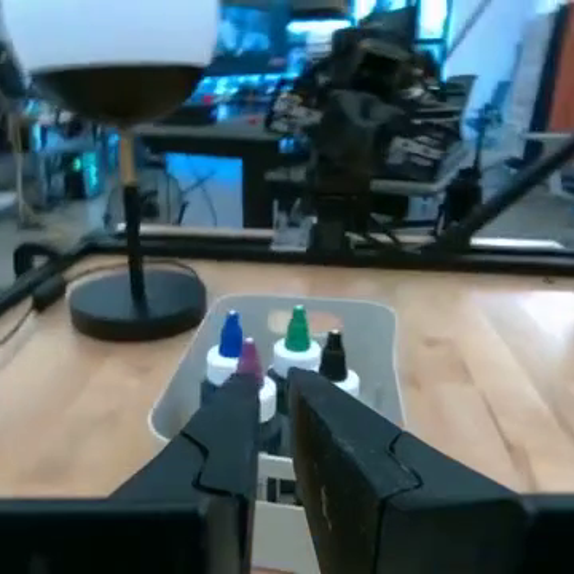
The gripper's remaining advance to be level with the small bottle seen at (225, 351) is 16.4 centimeters.
The approach-axis offset between the TCP and the white cap seen at (271, 385) is 13.9 centimeters.
In this image, the white cap seen at (271, 385) sits on the gripper's right.
